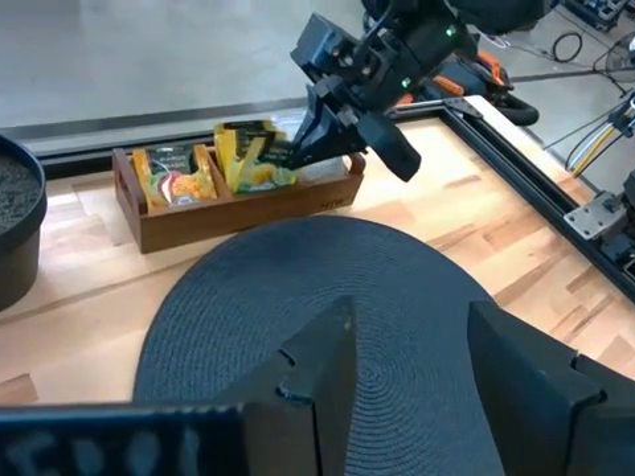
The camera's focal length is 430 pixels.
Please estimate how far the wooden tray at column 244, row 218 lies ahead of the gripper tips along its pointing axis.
About 31.5 centimeters.
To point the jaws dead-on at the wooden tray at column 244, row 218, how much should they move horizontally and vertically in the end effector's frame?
Shift 14.7 centimeters left and 6.9 centimeters down.
